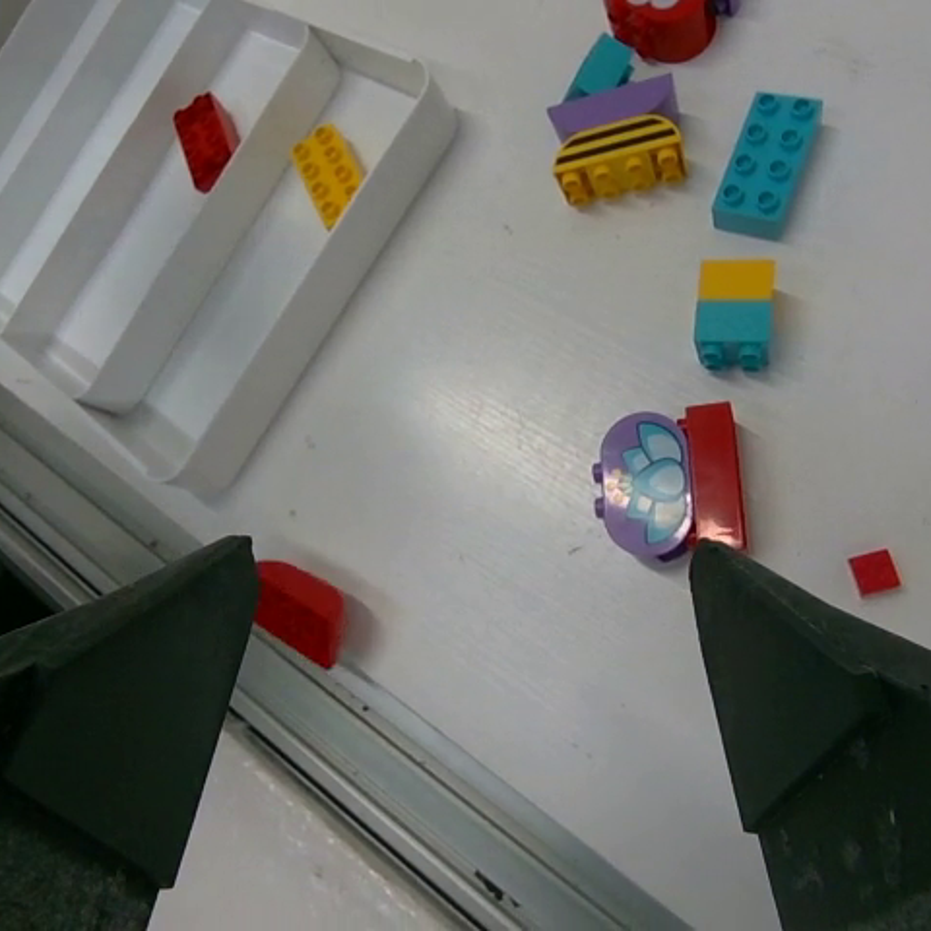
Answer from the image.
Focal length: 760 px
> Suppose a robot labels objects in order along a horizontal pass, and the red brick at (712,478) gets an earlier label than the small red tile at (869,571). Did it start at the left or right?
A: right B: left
B
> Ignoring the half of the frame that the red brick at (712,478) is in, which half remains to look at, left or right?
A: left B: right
A
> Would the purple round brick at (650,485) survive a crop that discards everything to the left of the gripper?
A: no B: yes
B
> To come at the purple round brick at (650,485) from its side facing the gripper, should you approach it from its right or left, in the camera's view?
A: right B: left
B
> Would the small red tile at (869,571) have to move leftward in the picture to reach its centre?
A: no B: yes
B
